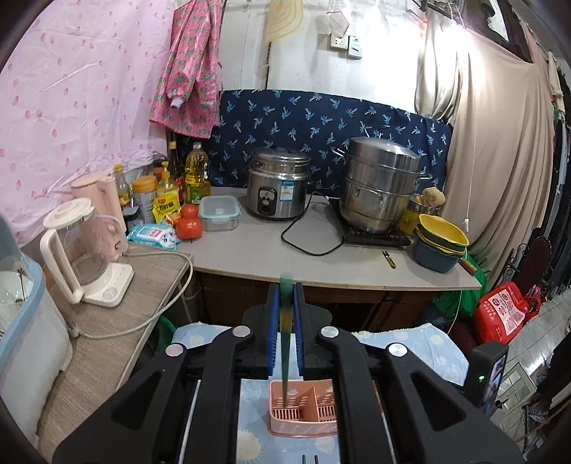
Along the viewing direction, how far away is the point at (x=268, y=57)? [cm] Roughly is fine.
84 cm

Which one is farther, camera-wise: the point at (x=352, y=123) or the point at (x=258, y=288)?
the point at (x=352, y=123)

What's the depth of the point at (x=212, y=269) in this frame? [cm] Roughly is fine.
58 cm

need distance the point at (x=352, y=123) to the point at (x=258, y=288)
[cm] Roughly is fine.
82 cm

What's the spatial distance between the point at (x=268, y=57) and the point at (x=270, y=354)? [cm] Roughly is fine.
120 cm

Estimate the distance between the camera and the point at (x=363, y=353). [cm] Roughly is fine.
6 cm

